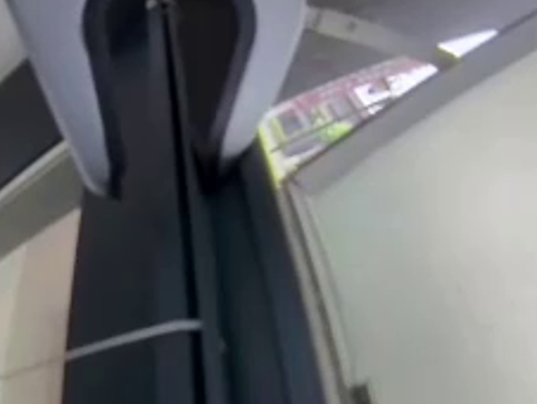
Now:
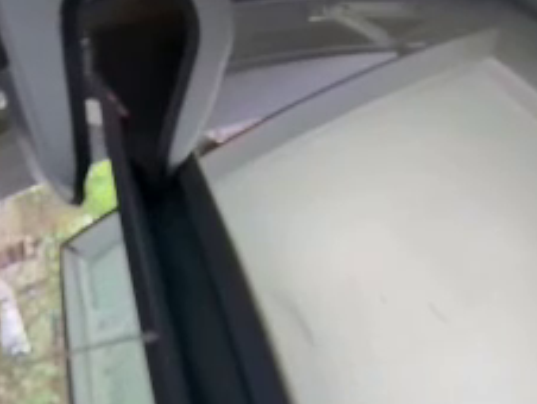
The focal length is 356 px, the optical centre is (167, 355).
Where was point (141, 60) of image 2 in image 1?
moved
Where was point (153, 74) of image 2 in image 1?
moved
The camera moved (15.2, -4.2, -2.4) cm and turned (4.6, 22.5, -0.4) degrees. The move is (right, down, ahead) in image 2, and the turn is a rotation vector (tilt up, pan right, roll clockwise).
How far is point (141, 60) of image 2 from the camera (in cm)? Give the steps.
Match in image 1: it moved, so can't triangulate
Depth by eye ≈ 14.0 cm
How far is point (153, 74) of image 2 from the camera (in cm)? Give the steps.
Match in image 1: it moved, so can't triangulate
Depth by eye ≈ 14.1 cm
